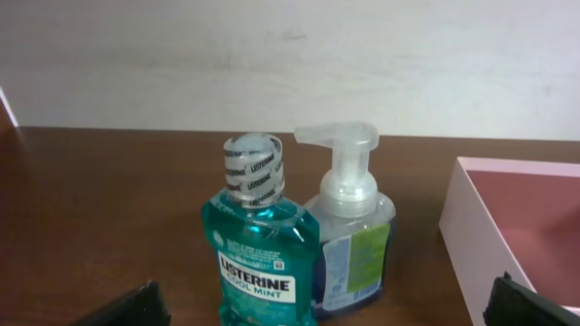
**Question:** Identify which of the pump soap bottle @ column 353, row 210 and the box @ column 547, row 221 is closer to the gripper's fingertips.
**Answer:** the pump soap bottle

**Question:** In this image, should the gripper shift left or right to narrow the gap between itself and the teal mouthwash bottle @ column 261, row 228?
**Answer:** left

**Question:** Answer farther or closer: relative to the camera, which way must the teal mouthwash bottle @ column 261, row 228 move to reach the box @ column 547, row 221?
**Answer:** farther

